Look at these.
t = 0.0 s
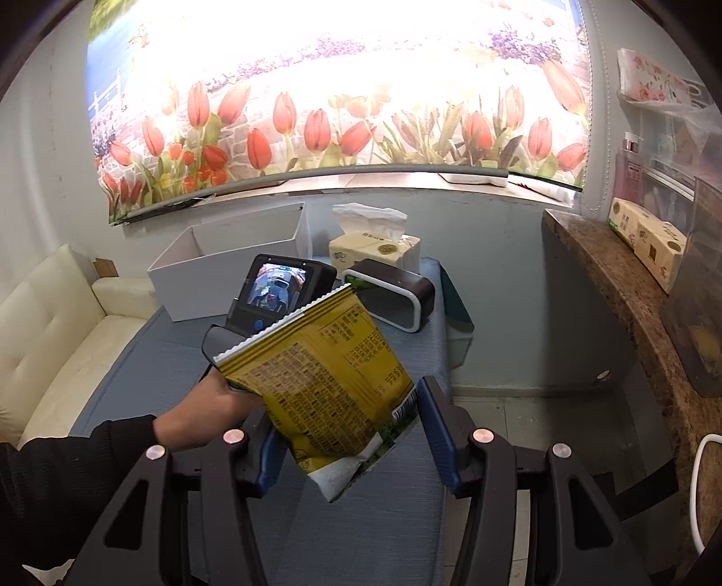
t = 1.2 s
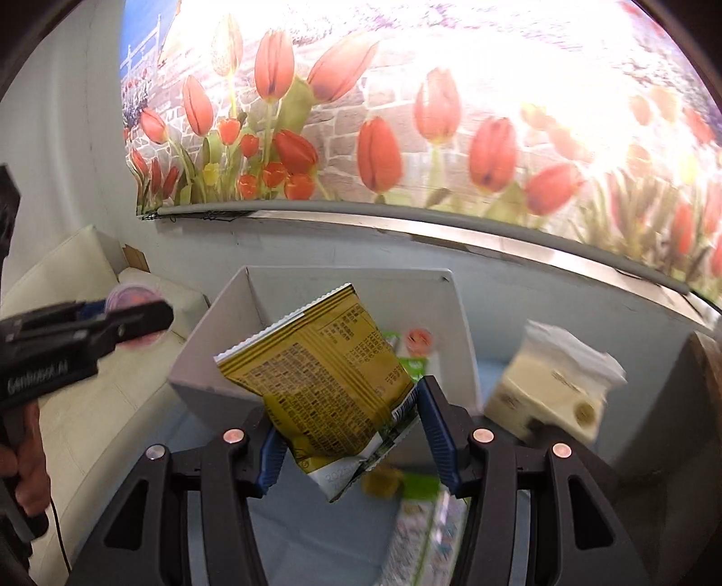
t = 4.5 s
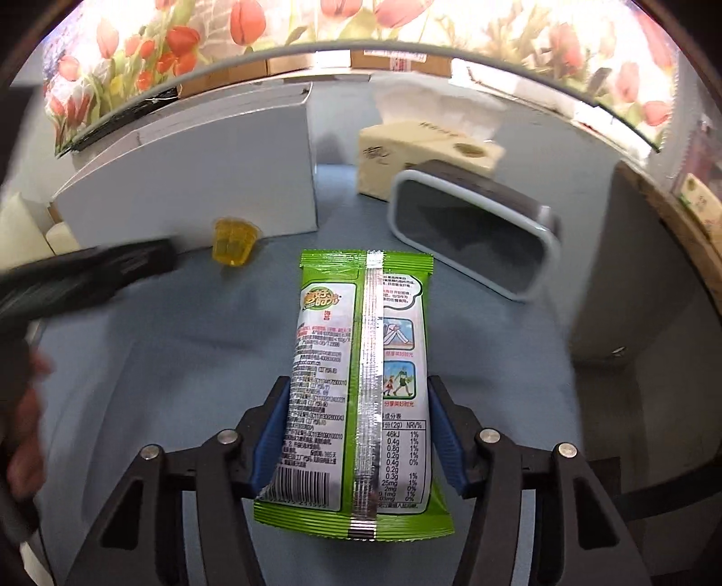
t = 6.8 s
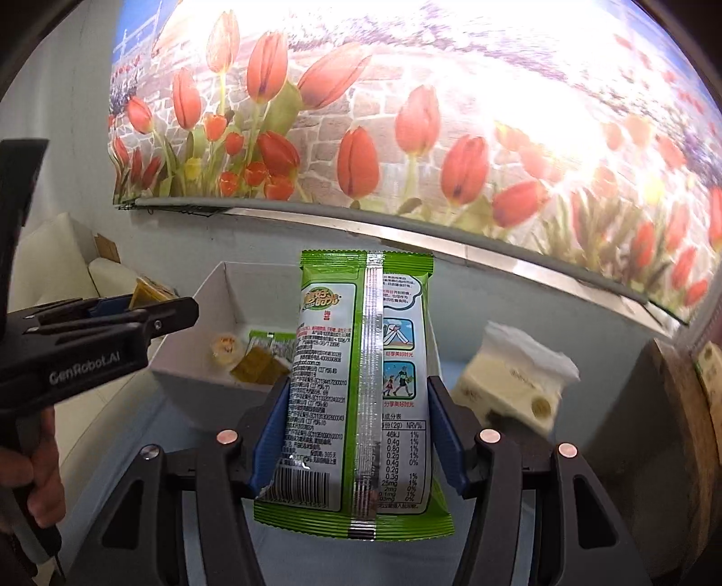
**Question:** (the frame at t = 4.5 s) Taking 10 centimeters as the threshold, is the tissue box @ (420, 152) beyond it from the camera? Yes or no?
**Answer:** yes

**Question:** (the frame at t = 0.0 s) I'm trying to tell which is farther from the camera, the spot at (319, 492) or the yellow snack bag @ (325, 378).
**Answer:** the spot at (319, 492)

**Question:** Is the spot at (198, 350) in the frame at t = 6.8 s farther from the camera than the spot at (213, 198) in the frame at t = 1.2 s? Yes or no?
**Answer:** no

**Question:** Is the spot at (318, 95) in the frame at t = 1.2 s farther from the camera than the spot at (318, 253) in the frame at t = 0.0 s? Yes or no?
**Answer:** no

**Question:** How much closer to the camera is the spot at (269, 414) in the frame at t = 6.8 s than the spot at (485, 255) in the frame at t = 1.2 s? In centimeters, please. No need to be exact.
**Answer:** 28 centimeters

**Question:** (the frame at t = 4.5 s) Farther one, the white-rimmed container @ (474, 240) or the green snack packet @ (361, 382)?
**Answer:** the white-rimmed container

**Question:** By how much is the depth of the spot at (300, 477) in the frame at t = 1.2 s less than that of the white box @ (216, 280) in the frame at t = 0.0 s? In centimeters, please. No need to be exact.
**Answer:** 16 centimeters

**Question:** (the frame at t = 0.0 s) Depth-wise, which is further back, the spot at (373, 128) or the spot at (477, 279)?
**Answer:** the spot at (477, 279)

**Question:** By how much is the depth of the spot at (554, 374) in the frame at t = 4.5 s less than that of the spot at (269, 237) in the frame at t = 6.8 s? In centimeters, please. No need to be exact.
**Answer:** 35 centimeters

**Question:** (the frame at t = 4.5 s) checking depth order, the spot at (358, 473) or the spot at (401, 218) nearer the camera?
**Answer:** the spot at (358, 473)

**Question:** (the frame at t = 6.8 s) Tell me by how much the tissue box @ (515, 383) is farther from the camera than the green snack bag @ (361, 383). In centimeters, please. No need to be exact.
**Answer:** 16 centimeters

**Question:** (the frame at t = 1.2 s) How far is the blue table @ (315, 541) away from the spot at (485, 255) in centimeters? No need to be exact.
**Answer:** 42 centimeters

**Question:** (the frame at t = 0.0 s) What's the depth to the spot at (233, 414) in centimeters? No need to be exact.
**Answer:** 20 centimeters

